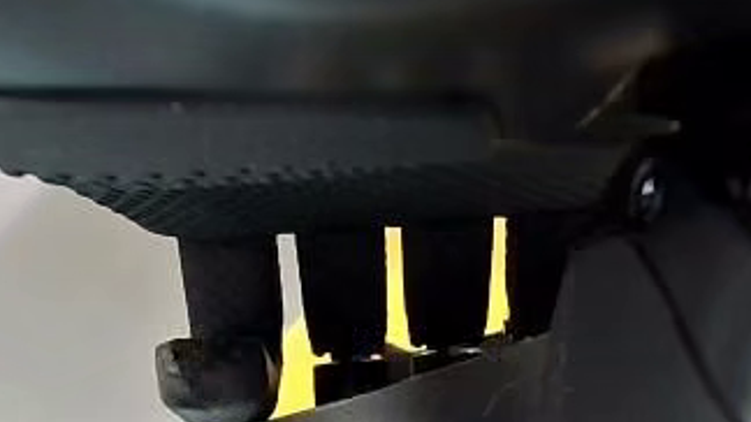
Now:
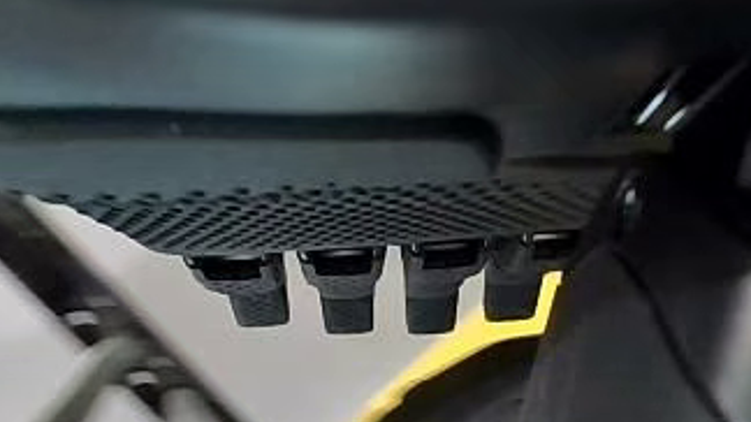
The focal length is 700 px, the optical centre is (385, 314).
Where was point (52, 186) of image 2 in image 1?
on the gripper
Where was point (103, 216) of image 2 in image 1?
on the gripper
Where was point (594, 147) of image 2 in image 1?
on the gripper
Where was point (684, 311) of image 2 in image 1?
on the gripper
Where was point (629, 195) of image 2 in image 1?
on the gripper
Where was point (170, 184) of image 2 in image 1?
on the gripper
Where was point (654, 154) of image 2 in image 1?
on the gripper
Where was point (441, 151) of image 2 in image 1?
on the gripper
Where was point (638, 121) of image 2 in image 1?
on the gripper
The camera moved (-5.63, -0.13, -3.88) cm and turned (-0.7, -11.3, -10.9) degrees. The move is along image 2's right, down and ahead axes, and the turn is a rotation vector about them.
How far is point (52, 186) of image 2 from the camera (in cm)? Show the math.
Same point in image 1: it moves with the camera, so can't triangulate
Depth ≈ 6.9 cm
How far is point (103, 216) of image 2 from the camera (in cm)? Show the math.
Same point in image 1: it moves with the camera, so can't triangulate
Depth ≈ 8.1 cm
